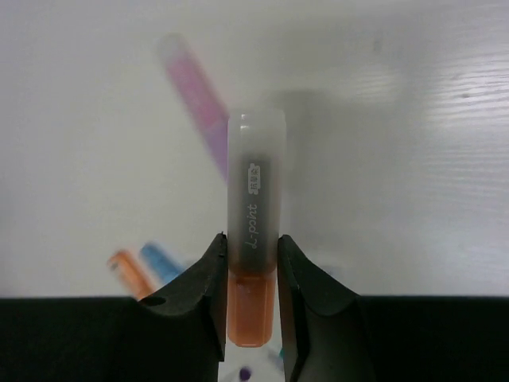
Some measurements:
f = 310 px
1. What's the camera depth reading for the stubby orange highlighter at pixel (257,131)? (Unit: inches) Roughly is fine. Don't use digits.
Five inches.
